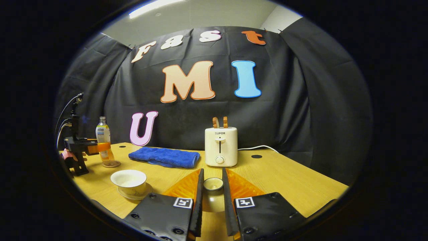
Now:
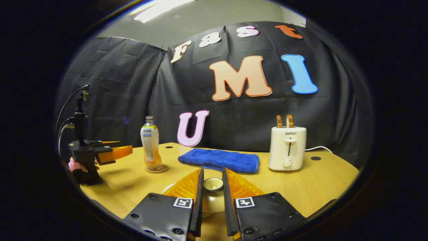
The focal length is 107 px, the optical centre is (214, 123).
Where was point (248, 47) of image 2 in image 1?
[203, 52]
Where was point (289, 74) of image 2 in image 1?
[235, 79]
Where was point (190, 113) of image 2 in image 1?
[141, 114]
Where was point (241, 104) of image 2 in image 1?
[186, 106]
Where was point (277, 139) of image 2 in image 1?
[209, 138]
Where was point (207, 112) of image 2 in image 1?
[156, 113]
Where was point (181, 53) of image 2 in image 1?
[143, 54]
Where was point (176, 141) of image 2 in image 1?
[129, 141]
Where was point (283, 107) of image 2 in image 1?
[224, 109]
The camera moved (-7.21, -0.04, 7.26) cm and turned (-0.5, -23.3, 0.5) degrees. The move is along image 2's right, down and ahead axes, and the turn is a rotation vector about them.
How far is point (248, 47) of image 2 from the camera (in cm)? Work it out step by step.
Match in image 1: (203, 52)
Lens distortion: too large to triangulate
Depth by eye ≈ 56.2 cm
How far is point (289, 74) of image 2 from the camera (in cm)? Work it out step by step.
Match in image 1: (235, 79)
Lens distortion: too large to triangulate
Depth by eye ≈ 46.3 cm
